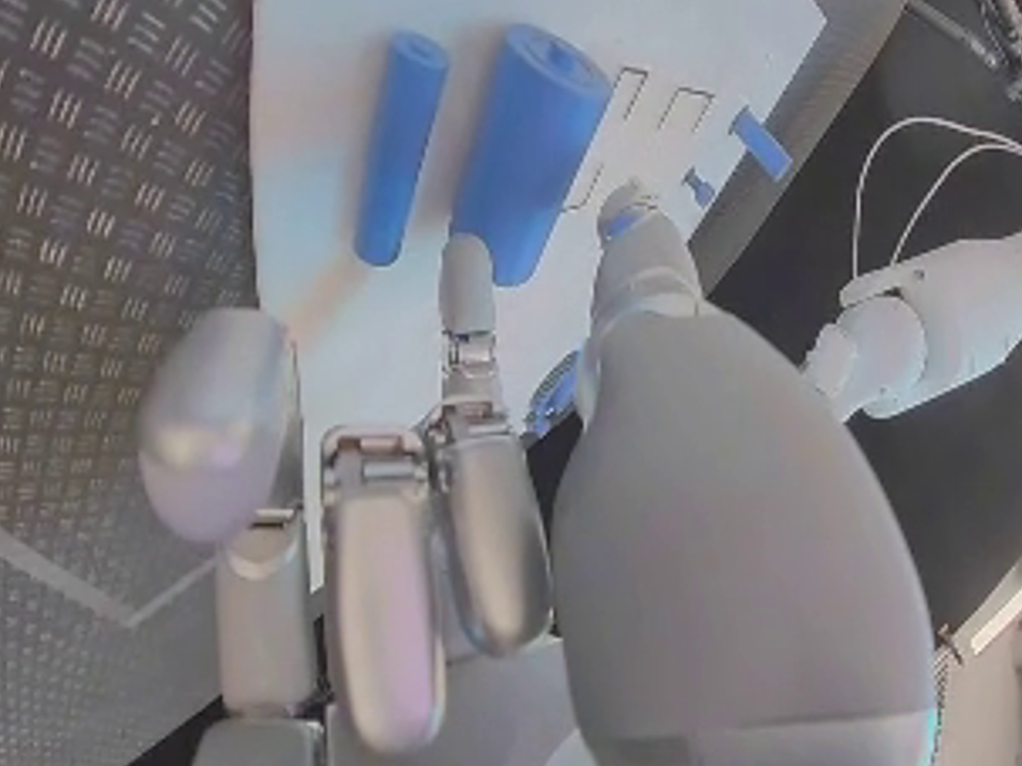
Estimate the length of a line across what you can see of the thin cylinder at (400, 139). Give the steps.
True size ≈ 5.5 cm
Opposite edges: (376, 265), (421, 37)
Size in pixels = √((421 − 376)² + (265 − 37)²) = 232 px
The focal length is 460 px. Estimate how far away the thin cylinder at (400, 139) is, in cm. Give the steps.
Depth = focal length × true size / size in pixels = 460 × 5.5 / 232 = 10.9 cm
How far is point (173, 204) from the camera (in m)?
0.091
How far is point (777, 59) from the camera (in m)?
0.268
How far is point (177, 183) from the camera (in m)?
0.088
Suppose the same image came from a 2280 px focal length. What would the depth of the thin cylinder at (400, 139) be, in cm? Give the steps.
Depth = focal length × true size / size in pixels = 2280 × 5.5 / 232 = 54.1 cm
